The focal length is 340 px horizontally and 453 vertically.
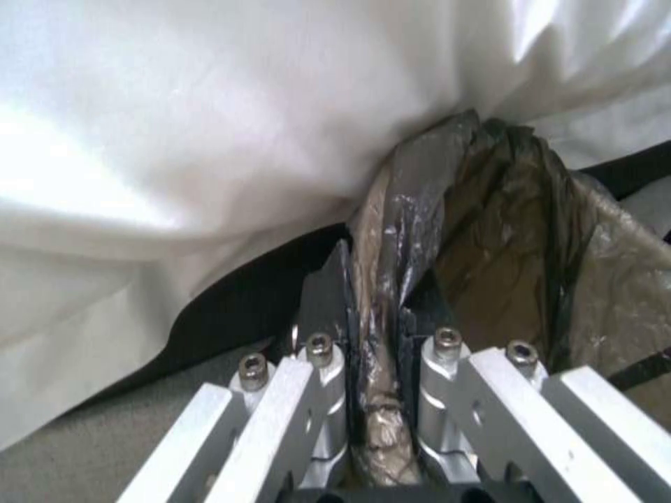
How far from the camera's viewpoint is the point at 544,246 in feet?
0.624

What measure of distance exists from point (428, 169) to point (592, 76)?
117 millimetres

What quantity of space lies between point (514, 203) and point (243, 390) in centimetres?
16.6

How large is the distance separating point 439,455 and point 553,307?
136 mm

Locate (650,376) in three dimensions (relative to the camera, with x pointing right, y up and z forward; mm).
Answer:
(165, -47, 175)

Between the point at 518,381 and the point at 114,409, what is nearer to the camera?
the point at 518,381

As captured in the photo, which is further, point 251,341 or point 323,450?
point 251,341

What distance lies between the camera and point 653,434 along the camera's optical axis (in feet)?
0.223

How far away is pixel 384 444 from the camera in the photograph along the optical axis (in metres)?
0.105

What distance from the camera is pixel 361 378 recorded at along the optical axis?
0.360ft

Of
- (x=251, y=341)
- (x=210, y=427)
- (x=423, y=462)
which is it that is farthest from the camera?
(x=251, y=341)

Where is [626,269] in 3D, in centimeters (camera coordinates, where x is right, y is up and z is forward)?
(15.0, -0.6, 17.2)

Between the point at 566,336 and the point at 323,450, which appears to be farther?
the point at 566,336

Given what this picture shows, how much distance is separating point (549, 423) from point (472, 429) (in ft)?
0.067

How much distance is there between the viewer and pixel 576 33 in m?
0.154

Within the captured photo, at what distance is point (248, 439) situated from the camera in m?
0.070

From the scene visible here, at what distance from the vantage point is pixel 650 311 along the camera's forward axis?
170 millimetres

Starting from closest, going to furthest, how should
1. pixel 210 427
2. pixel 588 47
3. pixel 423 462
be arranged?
pixel 210 427 < pixel 423 462 < pixel 588 47

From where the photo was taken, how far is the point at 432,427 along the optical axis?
0.330 ft

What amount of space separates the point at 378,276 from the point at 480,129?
0.091m

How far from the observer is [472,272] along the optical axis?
0.697 ft

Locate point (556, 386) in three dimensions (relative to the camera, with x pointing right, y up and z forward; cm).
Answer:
(5.4, -2.4, 8.2)

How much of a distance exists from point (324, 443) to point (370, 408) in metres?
0.017
